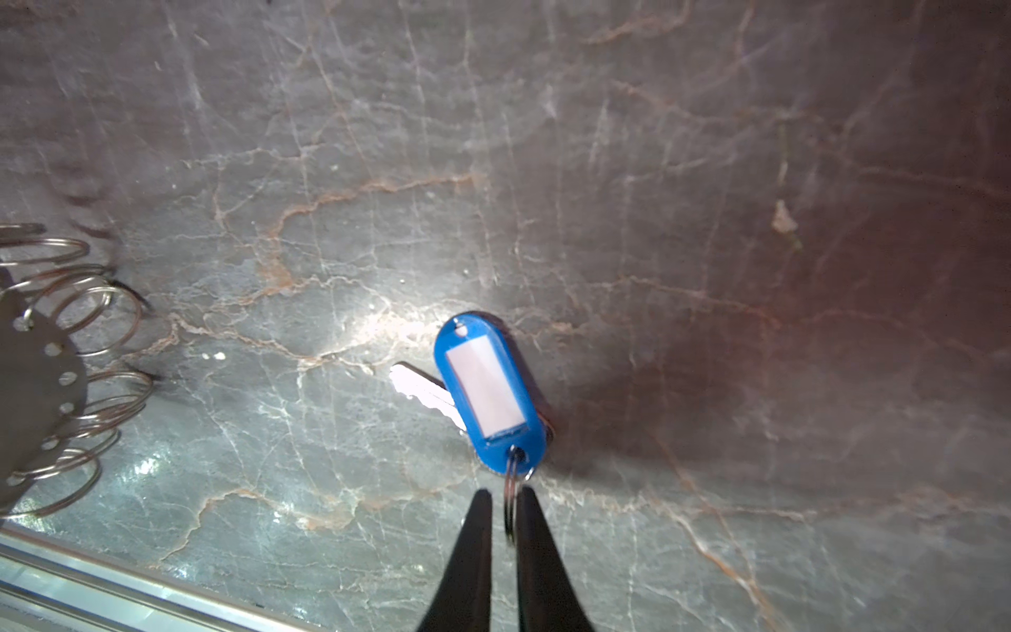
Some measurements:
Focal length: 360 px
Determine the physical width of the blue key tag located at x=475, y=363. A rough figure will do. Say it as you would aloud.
twenty-two millimetres
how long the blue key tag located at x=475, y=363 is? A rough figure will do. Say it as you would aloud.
fifty millimetres
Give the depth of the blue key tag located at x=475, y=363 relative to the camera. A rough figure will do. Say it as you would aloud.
one hundred four millimetres
